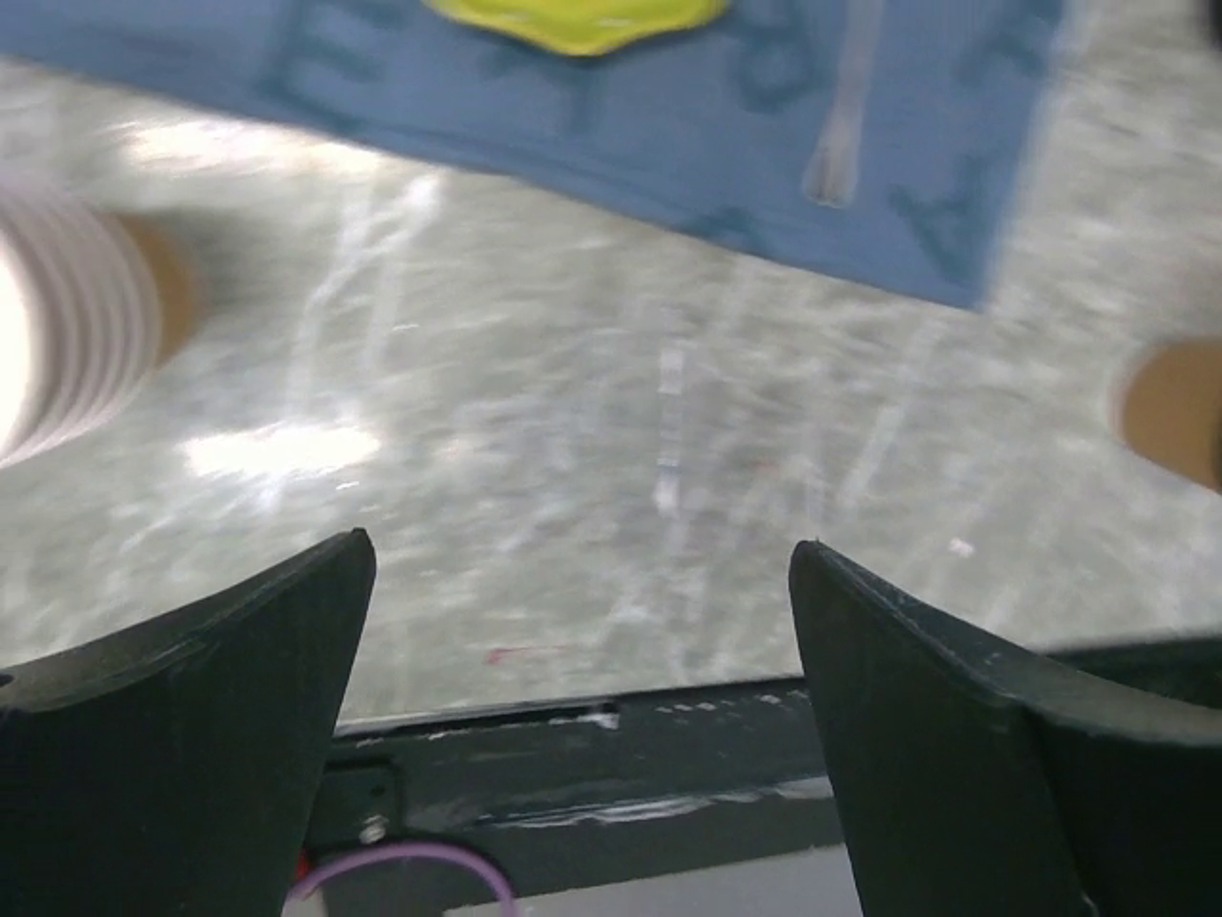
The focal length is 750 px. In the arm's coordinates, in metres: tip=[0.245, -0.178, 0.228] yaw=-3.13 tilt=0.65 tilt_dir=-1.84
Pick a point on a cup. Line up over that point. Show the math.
Cup: at (96, 285)
Going straight down, the gripper lands at: (505, 383)
Gap right in the image: about -0.122 m
Gap up in the image: about 0.049 m
Image right, in the arm's axes = (cos(yaw), sin(yaw)) = (cos(-3.13), sin(-3.13)) = (-1.000, -0.012)
Image up, in the arm's axes = (-sin(yaw), cos(yaw)) = (0.012, -1.000)
Move = gap right * image right + gap up * image up = -0.122 * (-1.000, -0.012) + 0.049 * (0.012, -1.000) = (0.123, -0.048) m
New position = tip + move = (0.245, -0.178) + (0.123, -0.048) = (0.368, -0.226) m
Length of the move = sqrt(0.123^2 + (-0.048)^2) = 0.132 m
Lined up already (within 0.02 m)? 0.132 >= 0.02, so no
